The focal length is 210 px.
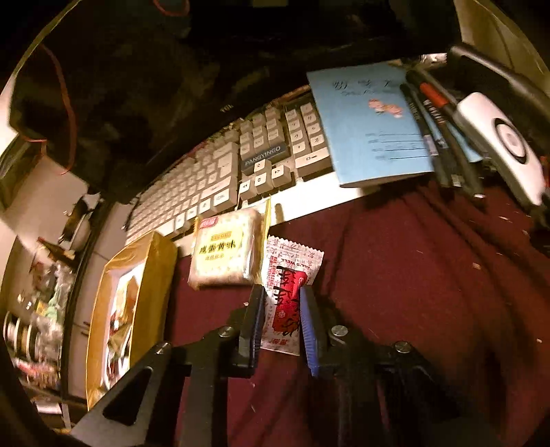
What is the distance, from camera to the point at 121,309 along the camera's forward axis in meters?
0.220

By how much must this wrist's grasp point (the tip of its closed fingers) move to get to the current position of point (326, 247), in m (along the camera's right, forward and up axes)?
(0.034, 0.026, 0.028)

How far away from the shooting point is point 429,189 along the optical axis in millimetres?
121

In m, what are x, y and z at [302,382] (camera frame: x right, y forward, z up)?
(0.015, 0.113, -0.094)

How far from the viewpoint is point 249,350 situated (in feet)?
0.245

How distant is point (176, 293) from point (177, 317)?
3.1 cm

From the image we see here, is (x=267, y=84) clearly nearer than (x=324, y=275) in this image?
No

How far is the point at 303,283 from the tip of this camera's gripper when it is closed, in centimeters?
1.6

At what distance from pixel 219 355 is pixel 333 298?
3.45 inches

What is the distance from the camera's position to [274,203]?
0.202 meters

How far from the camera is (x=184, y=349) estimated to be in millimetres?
73

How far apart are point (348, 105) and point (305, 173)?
7.8 cm

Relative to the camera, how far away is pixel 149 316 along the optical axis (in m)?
0.183

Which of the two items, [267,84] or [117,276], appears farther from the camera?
[117,276]

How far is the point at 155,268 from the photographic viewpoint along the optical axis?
0.213 meters

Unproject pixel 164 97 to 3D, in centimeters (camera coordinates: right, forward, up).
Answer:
(-15.4, 21.2, 18.7)

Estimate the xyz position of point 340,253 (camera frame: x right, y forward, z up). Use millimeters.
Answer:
(43, 147, -13)

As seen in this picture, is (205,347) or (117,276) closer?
(205,347)

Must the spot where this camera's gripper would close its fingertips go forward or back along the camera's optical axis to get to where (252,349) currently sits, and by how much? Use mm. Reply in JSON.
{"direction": "back", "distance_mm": 53}

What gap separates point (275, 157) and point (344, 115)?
8.2cm

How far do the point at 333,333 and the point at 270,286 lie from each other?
5.6 centimetres

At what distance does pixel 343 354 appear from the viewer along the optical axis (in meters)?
0.069

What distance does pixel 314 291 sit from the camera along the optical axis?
14.3 cm

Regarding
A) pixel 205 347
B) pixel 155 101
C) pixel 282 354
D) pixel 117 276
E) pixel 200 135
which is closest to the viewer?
pixel 205 347

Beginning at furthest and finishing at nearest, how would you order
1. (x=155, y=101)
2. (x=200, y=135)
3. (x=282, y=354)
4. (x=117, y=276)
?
(x=117, y=276), (x=200, y=135), (x=155, y=101), (x=282, y=354)

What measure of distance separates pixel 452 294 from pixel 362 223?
83mm

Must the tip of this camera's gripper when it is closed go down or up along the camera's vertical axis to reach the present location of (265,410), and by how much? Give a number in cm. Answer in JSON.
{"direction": "down", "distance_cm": 8.5}
